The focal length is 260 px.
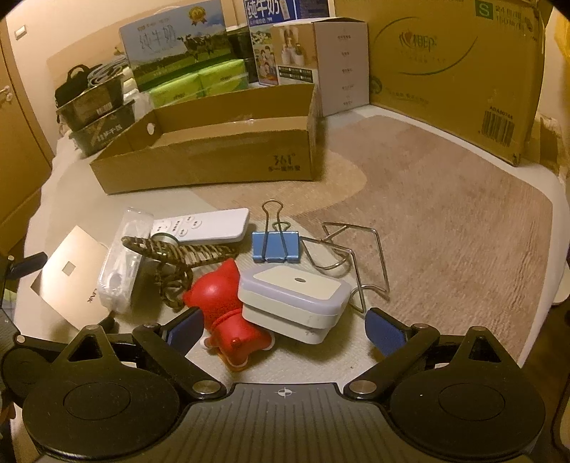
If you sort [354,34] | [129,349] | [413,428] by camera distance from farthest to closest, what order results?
[354,34] → [129,349] → [413,428]

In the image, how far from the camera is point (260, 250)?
9.19 inches

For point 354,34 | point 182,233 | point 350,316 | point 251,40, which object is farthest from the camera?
point 251,40

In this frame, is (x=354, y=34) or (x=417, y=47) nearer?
(x=417, y=47)

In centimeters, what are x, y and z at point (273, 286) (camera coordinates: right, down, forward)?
(-0.7, 2.3, 15.3)

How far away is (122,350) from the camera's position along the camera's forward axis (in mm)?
77

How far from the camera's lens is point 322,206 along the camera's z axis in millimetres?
277

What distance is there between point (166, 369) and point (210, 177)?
29.0cm

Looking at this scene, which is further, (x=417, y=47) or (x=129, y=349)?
(x=417, y=47)

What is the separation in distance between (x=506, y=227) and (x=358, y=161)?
0.675ft

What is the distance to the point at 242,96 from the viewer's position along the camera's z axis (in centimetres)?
42.7

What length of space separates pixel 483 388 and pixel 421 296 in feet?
0.52

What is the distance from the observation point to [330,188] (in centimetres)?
29.6

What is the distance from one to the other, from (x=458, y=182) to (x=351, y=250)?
18.9 cm

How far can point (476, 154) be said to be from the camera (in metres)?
0.32

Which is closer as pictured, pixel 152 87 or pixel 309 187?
pixel 309 187

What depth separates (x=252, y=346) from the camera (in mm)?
163

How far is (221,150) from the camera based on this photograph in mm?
287

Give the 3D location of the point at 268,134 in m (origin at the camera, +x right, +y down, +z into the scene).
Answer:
(-0.017, -0.119, 0.266)

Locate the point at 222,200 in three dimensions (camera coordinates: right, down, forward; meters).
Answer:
(-0.073, -0.054, 0.306)

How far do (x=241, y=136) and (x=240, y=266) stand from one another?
14.2 centimetres

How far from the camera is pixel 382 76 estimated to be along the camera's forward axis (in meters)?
0.41

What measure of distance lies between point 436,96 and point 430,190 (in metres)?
0.22
